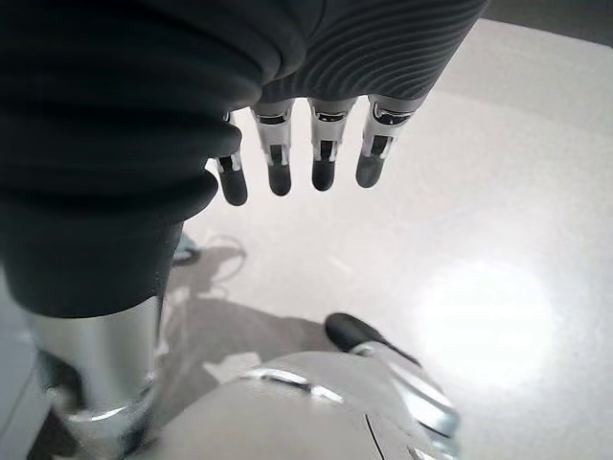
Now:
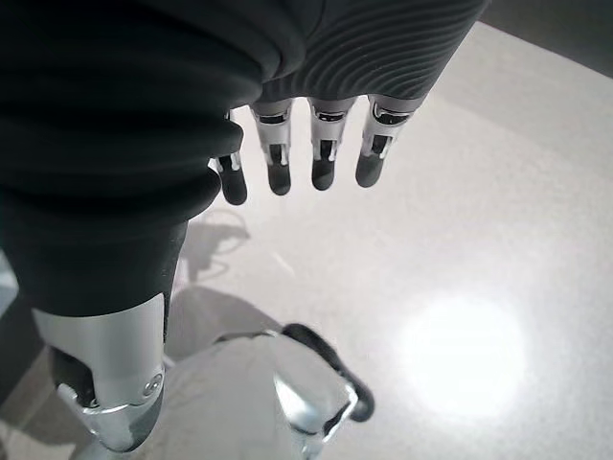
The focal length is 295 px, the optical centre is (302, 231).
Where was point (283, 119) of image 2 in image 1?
on the gripper
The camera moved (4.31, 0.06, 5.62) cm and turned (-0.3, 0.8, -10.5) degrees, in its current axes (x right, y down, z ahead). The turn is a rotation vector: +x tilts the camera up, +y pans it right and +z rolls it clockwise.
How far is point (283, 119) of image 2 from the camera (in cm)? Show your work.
Same point in image 1: it moves with the camera, so can't triangulate
Depth by eye ≈ 14.8 cm
